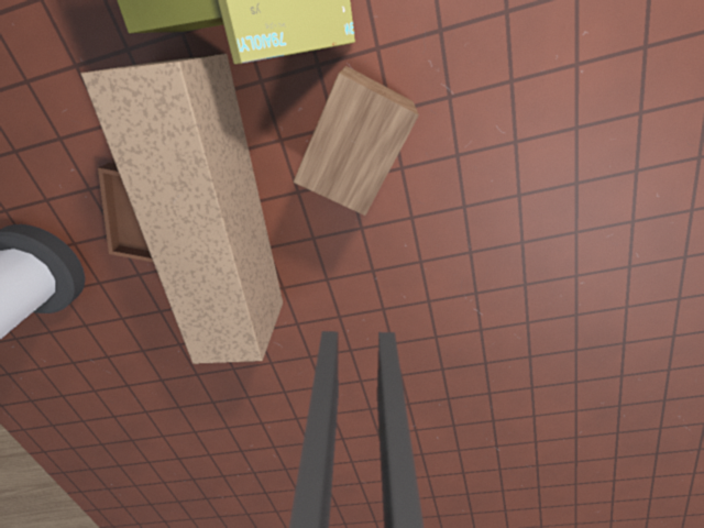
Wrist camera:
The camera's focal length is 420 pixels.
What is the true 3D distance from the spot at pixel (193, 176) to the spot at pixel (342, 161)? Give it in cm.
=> 9.7 centimeters.
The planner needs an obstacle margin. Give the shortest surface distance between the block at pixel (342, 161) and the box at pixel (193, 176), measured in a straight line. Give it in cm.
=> 4.6 centimeters.
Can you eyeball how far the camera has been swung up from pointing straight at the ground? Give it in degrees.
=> 30°.
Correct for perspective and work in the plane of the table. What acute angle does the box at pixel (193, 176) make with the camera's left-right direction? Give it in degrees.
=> 84°.
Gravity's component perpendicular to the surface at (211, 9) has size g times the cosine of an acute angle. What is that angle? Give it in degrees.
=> 0°.
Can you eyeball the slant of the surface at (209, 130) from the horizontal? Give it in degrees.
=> 90°.
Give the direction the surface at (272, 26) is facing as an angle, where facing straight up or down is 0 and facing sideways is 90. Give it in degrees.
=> 52°.
